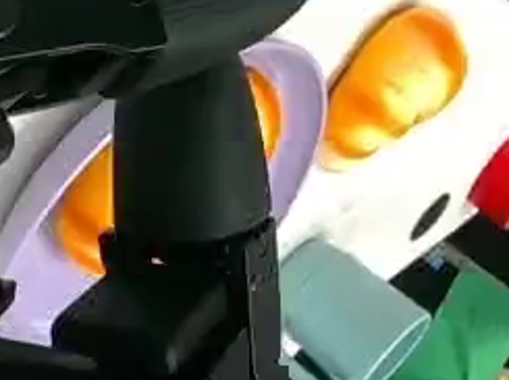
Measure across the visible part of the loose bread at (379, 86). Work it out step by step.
Real size ≈ 5.4 cm
Edge pixels: (349, 56), (417, 124)
Apparent size = √((417 - 349)² + (124 - 56)²) = 96 px
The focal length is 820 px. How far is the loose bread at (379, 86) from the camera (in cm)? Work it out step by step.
Depth = focal length · real size / apparent size = 820 · 5.4 / 96 = 46.1 cm
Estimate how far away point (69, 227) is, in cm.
31.6
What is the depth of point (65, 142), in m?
0.288
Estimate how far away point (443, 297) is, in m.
1.232
